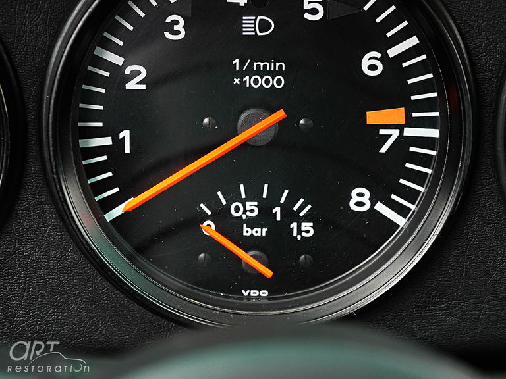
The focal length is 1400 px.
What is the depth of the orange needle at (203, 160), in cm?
42.1
